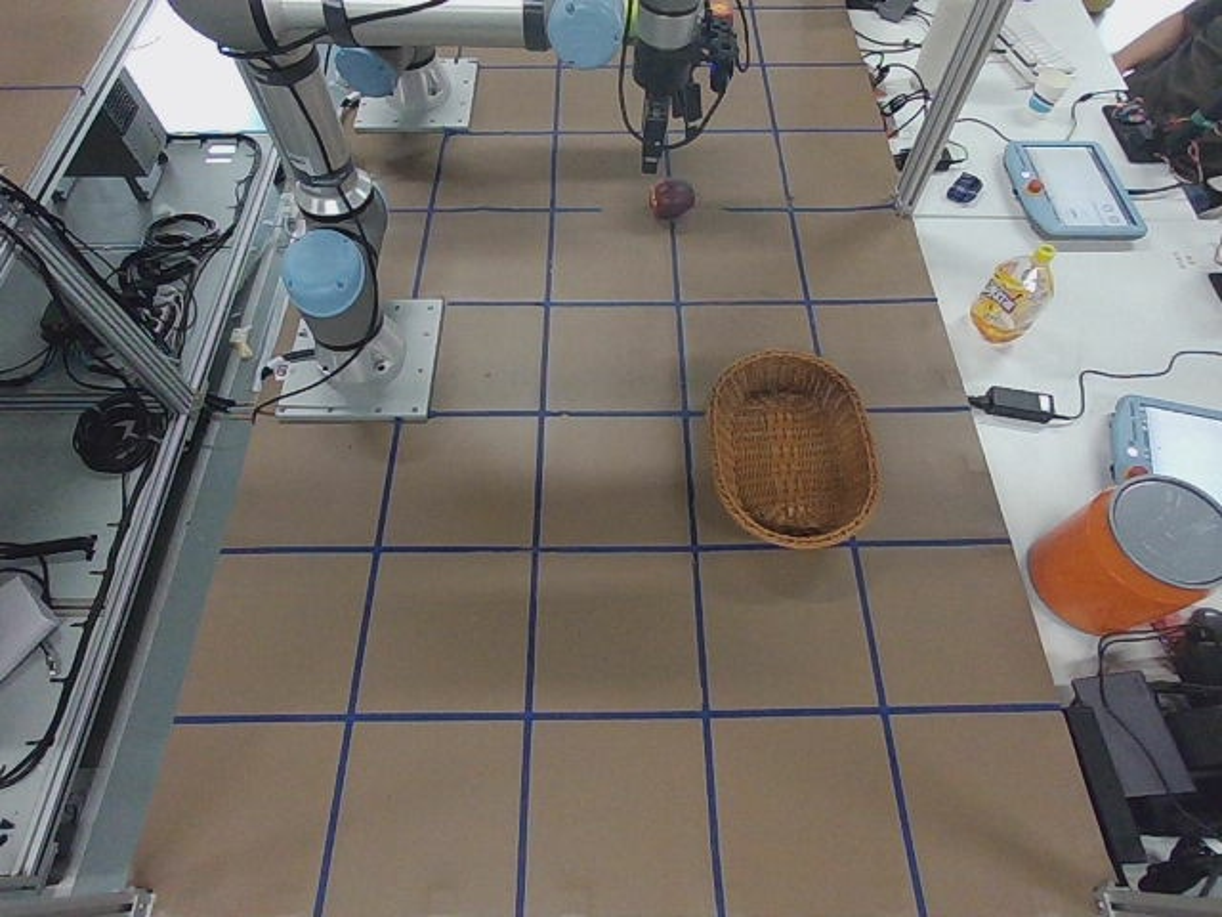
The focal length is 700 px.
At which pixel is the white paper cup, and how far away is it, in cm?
(1049, 85), 163.3 cm
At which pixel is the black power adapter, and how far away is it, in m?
(1037, 407), 1.255 m
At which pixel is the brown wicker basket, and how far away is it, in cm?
(795, 447), 112.2 cm
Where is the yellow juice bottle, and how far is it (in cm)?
(1009, 302), 126.9 cm
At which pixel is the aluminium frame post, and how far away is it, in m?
(978, 42), 1.107 m
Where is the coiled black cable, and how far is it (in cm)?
(121, 434), 199.7 cm
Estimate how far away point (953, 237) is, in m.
1.481
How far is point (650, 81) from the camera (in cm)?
90.2
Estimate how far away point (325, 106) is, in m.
0.940
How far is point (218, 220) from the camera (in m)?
2.319
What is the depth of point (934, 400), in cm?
118.9
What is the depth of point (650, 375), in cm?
122.2
